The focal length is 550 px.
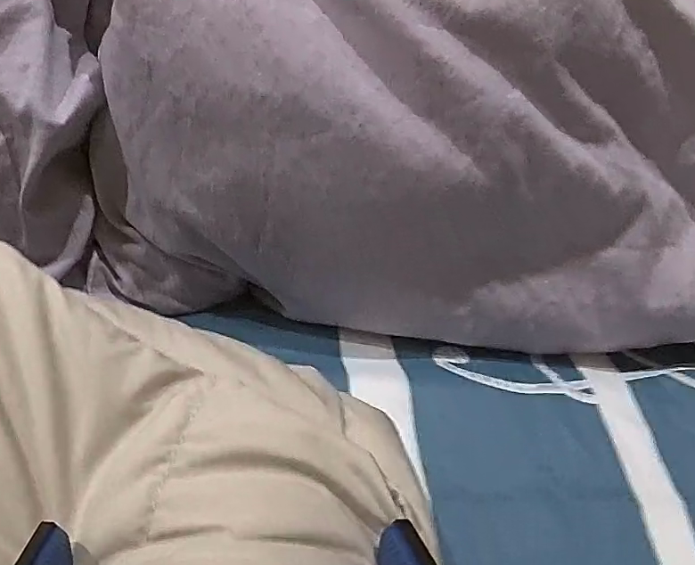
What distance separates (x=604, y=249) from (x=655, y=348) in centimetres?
9.9

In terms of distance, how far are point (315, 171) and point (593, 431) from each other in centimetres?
17.6

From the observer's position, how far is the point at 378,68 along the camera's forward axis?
0.708ft

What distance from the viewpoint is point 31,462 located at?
0.104 meters

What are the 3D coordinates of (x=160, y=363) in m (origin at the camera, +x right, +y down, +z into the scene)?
(-0.047, 0.020, 0.132)

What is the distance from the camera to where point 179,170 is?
236 mm

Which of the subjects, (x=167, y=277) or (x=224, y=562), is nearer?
(x=224, y=562)

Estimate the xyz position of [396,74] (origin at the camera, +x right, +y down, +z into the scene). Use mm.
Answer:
(23, -86, 215)

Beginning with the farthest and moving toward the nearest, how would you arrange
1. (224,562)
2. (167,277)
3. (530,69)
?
(167,277) > (530,69) > (224,562)

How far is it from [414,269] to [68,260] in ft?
0.580

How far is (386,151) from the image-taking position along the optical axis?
8.68 inches

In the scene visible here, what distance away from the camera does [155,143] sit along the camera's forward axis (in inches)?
9.22

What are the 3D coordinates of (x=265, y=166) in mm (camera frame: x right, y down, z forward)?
(-33, -50, 228)

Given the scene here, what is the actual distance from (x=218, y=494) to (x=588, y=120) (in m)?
0.220

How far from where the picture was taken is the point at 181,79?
0.216 meters

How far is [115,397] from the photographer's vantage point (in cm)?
12.1

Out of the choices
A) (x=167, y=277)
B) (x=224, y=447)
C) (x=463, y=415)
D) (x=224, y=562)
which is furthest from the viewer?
(x=167, y=277)

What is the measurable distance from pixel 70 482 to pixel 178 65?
0.576ft

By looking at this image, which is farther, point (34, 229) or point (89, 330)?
point (34, 229)

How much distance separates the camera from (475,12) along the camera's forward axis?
0.204m

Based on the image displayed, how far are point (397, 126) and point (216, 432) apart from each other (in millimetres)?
150

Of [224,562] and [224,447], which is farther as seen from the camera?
[224,447]

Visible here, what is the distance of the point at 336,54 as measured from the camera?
21.4cm
